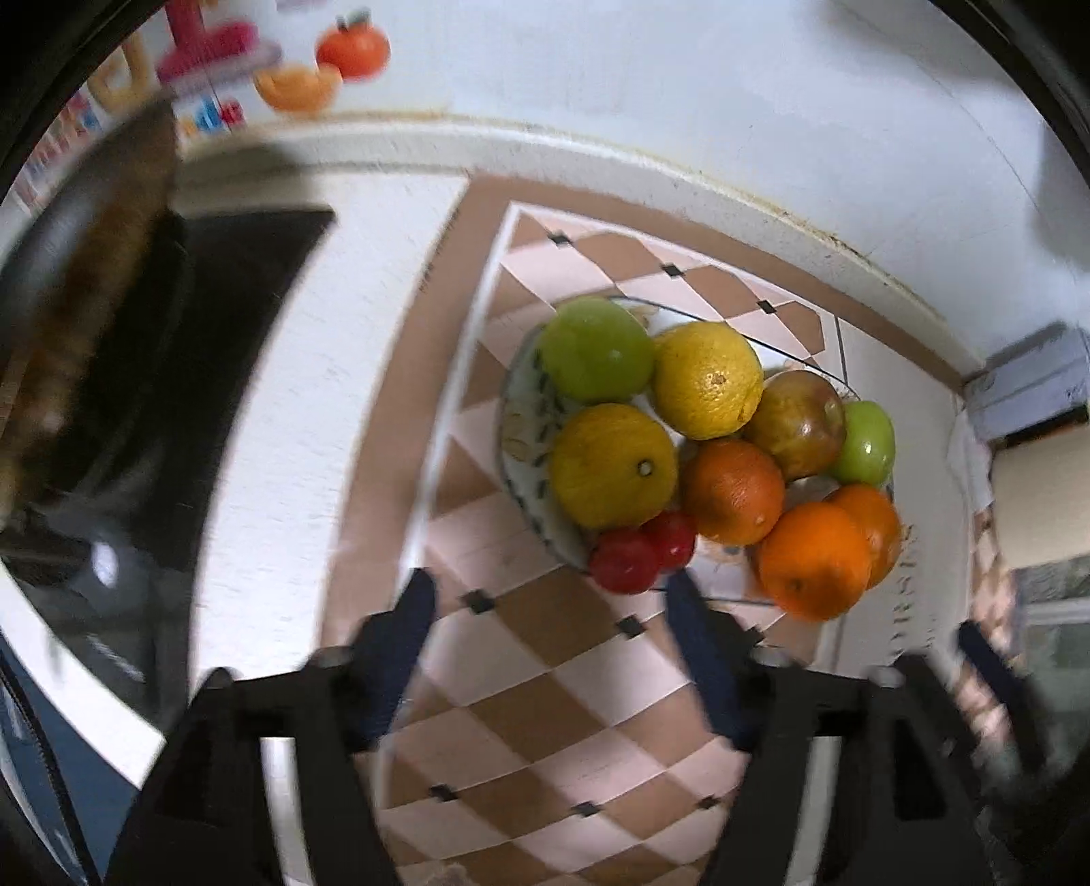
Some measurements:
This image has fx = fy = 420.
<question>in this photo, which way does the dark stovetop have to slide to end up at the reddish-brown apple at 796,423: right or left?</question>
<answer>right</answer>
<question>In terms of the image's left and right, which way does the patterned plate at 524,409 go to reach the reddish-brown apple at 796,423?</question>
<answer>right</answer>
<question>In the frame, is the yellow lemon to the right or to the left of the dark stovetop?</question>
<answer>right</answer>
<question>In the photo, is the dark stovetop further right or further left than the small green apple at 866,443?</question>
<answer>left</answer>
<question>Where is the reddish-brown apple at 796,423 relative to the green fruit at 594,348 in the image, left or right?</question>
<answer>right</answer>
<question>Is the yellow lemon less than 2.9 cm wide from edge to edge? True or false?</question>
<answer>false</answer>
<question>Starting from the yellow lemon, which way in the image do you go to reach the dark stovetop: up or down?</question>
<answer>up</answer>
